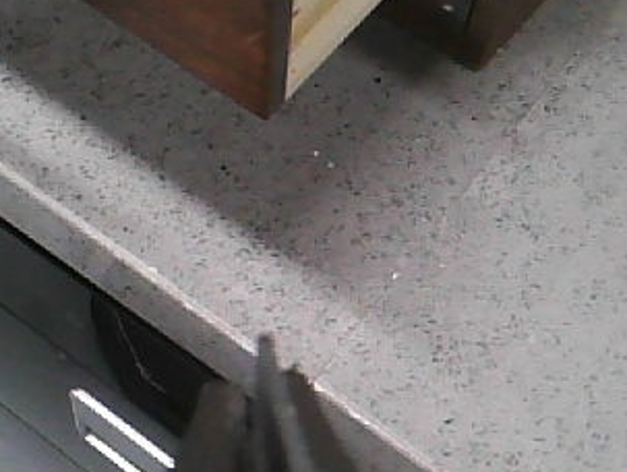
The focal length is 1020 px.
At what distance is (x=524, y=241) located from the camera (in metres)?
0.415

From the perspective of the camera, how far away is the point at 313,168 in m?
0.422

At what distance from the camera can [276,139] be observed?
0.427 meters

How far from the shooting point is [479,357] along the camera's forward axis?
0.385m

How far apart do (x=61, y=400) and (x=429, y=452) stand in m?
0.374

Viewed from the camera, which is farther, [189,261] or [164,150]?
[164,150]

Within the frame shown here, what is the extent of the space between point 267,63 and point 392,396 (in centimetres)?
14.7

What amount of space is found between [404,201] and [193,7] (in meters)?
0.163

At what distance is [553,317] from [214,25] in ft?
0.622

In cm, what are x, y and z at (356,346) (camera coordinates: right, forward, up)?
(1.6, 38.2, -4.1)

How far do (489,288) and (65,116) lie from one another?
0.615 feet

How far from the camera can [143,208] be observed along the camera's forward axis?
0.403 m

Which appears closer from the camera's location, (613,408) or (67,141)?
(613,408)

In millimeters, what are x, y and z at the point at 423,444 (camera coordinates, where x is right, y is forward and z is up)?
(38, 365, -72)

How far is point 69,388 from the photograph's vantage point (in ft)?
2.103

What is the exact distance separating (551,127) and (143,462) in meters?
0.345

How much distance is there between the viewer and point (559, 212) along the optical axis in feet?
1.393

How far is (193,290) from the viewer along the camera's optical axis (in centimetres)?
38.7

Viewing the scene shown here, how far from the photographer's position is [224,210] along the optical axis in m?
0.406

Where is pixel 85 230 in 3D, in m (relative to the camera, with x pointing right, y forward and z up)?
(-0.090, 0.398, 0.002)
